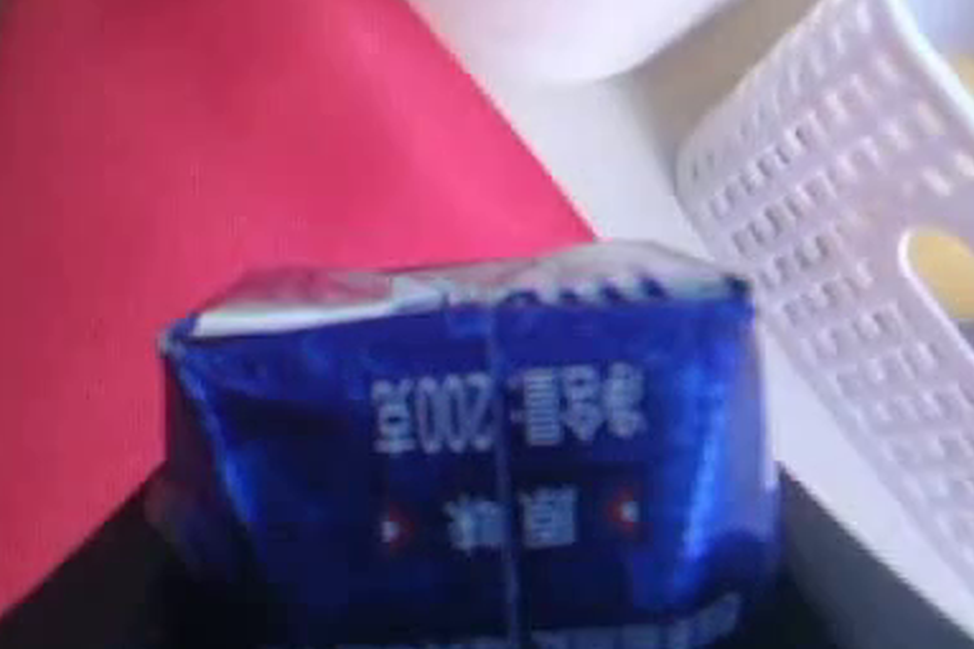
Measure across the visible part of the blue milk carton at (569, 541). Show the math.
True size ≈ 4.1 cm
Edges: (190, 575), (775, 523)
Apparent size = √((775 - 190)² + (575 - 523)²) = 587 px
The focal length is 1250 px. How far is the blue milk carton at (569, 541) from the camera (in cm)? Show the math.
Depth = focal length × true size / apparent size = 1250 × 4.1 / 587 = 8.7 cm
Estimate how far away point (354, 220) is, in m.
0.238
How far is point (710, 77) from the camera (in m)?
0.279
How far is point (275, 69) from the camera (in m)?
0.241
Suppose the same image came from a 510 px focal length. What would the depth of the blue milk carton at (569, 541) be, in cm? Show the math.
Depth = focal length × true size / apparent size = 510 × 4.1 / 587 = 3.6 cm
